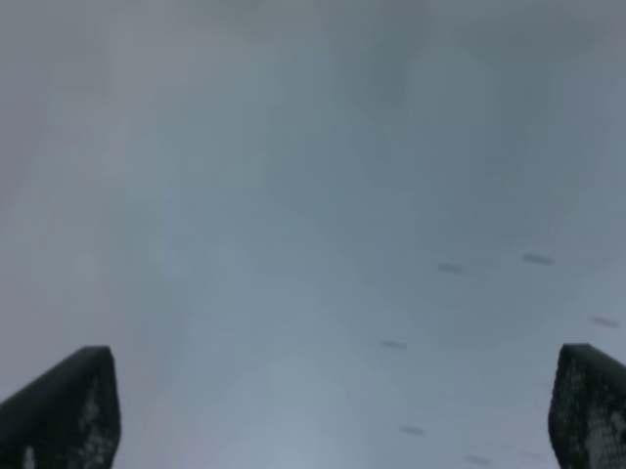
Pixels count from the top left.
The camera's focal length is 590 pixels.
### Find out if the spot at (235, 362) is farther than 0.4 m from the camera
No.

### Can you estimate how far the spot at (526, 351) is from the spot at (406, 213)?
Close to 0.062 m.

### What's the range from the camera to the spot at (254, 51)?
About 0.183 m.

### Distance of the spot at (447, 387) from the lens?
Roughly 0.201 m from the viewpoint.

